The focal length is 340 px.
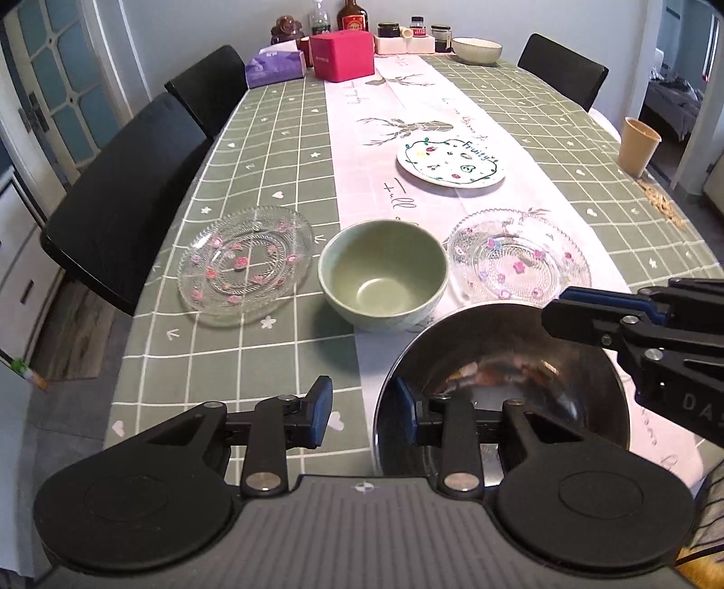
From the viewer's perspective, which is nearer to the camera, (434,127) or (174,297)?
(174,297)

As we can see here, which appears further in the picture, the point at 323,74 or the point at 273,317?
the point at 323,74

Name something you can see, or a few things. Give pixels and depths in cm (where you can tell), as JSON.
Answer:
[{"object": "white runner", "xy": [362, 100], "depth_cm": 59.2}, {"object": "steel bowl", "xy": [498, 376]}, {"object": "tabletop", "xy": [254, 136], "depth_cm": 52.6}]

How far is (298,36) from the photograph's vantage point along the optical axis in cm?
76.9

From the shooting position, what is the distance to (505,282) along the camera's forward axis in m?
0.297

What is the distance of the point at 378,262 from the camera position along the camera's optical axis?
295 mm

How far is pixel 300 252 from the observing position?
0.335 m

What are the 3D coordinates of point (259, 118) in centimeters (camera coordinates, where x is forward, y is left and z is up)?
(58.2, 20.6, 36.9)

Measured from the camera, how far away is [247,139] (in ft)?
1.714

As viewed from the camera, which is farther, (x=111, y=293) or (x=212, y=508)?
(x=111, y=293)

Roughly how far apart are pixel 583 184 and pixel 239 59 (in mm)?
967

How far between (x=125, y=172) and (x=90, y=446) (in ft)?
3.795

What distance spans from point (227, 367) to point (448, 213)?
278mm

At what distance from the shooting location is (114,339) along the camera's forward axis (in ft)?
3.880

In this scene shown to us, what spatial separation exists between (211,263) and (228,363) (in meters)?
0.126

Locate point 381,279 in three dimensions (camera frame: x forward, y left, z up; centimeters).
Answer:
(29.9, -1.6, 2.1)

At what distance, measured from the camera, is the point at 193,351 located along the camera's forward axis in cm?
27.8

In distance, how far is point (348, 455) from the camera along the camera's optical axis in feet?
0.727
